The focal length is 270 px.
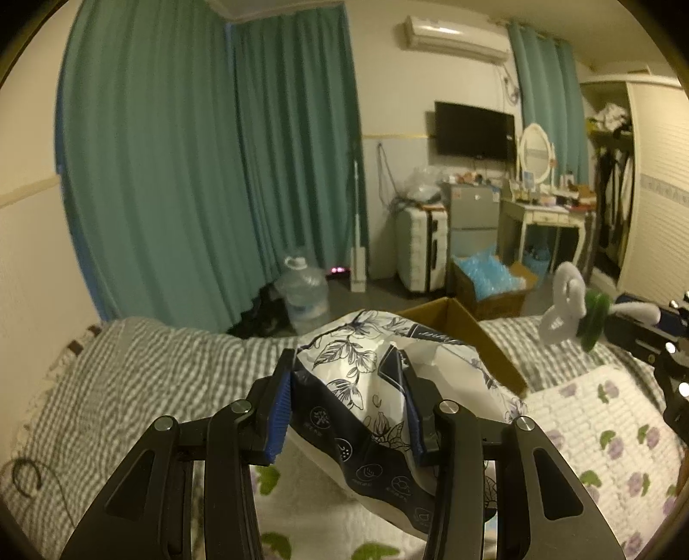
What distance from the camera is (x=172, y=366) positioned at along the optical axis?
44.2 cm

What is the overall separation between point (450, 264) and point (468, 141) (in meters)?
0.967

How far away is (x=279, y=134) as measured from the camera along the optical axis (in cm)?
174.3

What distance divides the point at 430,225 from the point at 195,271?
139.9 cm

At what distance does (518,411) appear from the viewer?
99 millimetres

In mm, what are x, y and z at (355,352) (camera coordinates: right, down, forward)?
(6, 27, 111)

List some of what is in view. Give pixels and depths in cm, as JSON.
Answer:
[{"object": "bed", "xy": [129, 379], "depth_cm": 38.6}, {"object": "tissue pack", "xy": [370, 388], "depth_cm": 9.8}, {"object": "cardboard box", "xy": [474, 336], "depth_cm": 31.3}]

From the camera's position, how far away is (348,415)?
0.091m

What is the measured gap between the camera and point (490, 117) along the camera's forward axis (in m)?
1.498

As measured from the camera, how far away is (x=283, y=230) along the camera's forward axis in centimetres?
208.1

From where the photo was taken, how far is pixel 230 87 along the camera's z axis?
4.683 feet

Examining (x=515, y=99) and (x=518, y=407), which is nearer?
(x=518, y=407)

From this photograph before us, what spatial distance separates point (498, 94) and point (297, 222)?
6.698 ft

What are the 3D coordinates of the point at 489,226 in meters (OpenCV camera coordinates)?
(1.020, -0.439, 1.600)

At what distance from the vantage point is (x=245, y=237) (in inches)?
72.40

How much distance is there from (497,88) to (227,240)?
7.943 feet

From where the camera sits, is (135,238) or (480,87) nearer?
(135,238)

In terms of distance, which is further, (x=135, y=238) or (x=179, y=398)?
(x=135, y=238)
